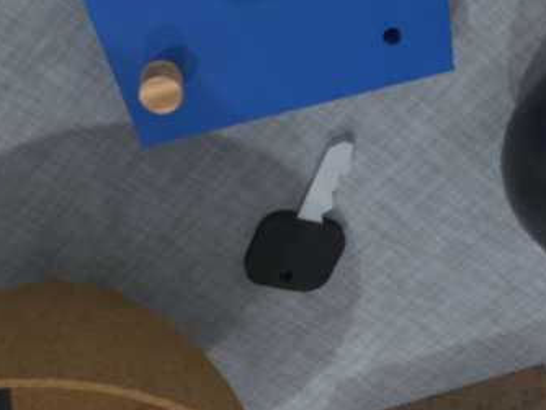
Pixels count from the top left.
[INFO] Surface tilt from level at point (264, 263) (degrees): 0
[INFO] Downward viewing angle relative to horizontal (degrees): 52
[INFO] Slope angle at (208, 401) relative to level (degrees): 83
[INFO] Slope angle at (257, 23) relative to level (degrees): 0
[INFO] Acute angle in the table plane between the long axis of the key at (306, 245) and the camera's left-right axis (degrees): 70
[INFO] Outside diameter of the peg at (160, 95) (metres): 0.01
